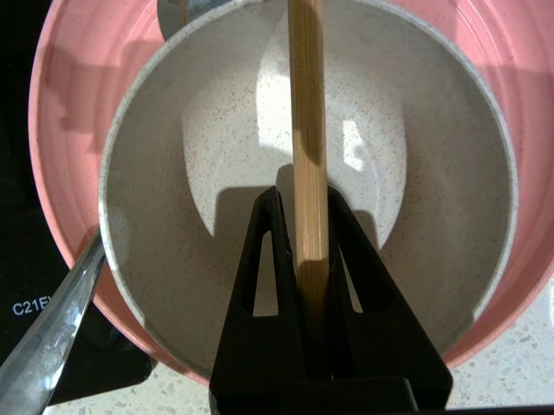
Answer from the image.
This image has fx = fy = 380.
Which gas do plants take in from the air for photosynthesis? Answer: Carbon dioxide
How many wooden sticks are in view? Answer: There is one wooden stick.
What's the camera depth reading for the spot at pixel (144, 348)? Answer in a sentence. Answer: It's roughly 5.2 in from the lens.
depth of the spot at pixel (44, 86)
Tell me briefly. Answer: Somewhere near 5.1 in.
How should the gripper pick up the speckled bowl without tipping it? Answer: Grip it firmly by the rim and lift it slowly, keeping it level.
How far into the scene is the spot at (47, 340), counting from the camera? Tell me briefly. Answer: Around 4.8 in.
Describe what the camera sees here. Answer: A pale speckled bowl sits inside a larger pink dish, with black gripper jaws and a wooden stick above it. A shiny metal handle lies at the left, near a black surface, and a pale speckled counter shows along the bottom.
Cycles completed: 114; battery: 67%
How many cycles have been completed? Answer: 114 cycles
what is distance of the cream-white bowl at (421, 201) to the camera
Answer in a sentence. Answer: That's 5.7 in.
